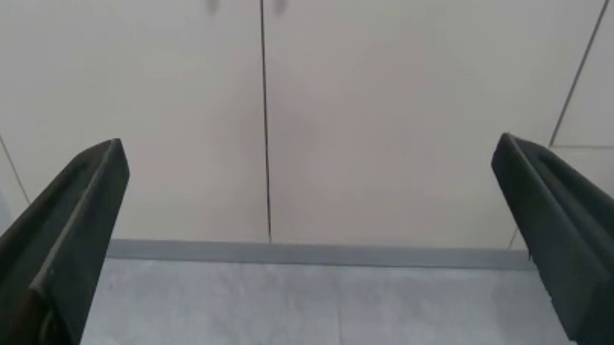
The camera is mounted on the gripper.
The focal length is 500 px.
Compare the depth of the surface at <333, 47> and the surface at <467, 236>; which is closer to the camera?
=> Of the surface at <333, 47> and the surface at <467, 236>, the one in front from the camera's view is the surface at <333, 47>.
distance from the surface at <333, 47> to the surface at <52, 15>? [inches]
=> The Euclidean distance from the surface at <333, 47> to the surface at <52, 15> measures 14.1 inches.
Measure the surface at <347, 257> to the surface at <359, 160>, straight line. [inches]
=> The Euclidean distance from the surface at <347, 257> to the surface at <359, 160> measures 11.1 inches.
